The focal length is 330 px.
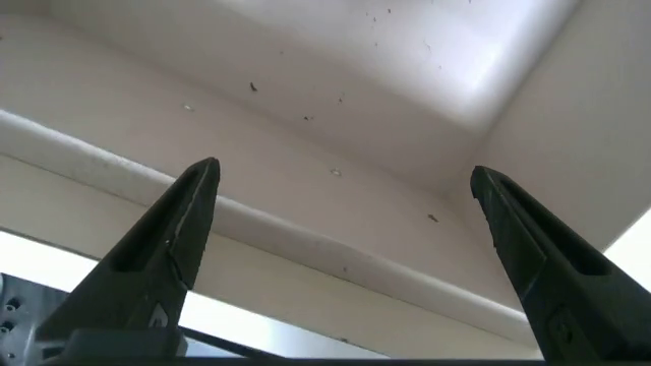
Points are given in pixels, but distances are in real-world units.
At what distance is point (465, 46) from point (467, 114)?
51 millimetres

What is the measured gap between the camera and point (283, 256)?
0.15m

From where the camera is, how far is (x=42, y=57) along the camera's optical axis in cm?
16.8

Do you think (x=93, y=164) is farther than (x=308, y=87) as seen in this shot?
No

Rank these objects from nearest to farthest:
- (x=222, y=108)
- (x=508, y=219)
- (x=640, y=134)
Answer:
(x=508, y=219) → (x=640, y=134) → (x=222, y=108)

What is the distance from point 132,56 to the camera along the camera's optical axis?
0.730 feet

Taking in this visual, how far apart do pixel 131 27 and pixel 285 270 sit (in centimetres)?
19.7

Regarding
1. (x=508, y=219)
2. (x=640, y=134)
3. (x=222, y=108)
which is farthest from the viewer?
(x=222, y=108)

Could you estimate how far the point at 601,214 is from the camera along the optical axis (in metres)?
0.15

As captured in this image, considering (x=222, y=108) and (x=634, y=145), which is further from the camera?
(x=222, y=108)

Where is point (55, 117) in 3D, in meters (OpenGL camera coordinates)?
(-0.110, 0.026, -0.135)

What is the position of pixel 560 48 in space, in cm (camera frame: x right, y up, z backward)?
(15.3, 8.6, -21.3)

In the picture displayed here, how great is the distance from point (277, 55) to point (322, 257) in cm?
15.2

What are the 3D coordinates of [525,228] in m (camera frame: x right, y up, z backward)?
(0.058, -0.014, -0.096)

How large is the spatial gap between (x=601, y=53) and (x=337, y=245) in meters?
0.18

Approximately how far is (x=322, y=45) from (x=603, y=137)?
173mm

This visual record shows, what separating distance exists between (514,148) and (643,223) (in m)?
0.09

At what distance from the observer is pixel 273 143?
0.707 ft

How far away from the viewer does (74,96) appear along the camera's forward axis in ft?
0.50

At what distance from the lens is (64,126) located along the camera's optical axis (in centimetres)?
13.3

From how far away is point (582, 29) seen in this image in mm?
202

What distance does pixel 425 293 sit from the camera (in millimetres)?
164

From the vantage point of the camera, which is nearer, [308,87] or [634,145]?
[634,145]
